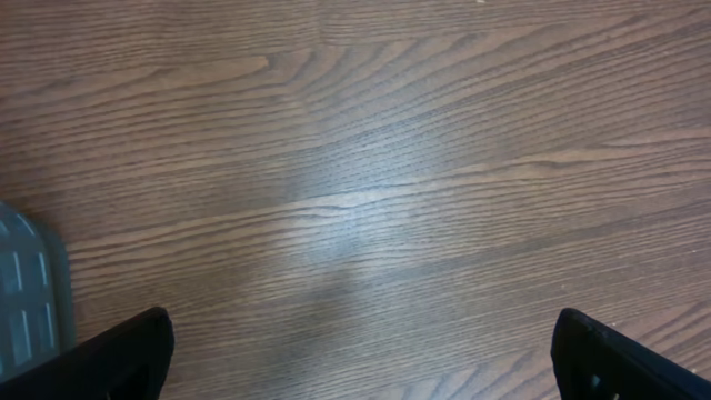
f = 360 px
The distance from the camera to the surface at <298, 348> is 27.8 centimetres.
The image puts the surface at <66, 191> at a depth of 26.3 centimetres.
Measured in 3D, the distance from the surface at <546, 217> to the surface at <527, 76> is 13.0 centimetres.
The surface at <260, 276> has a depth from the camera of 27.8 centimetres.
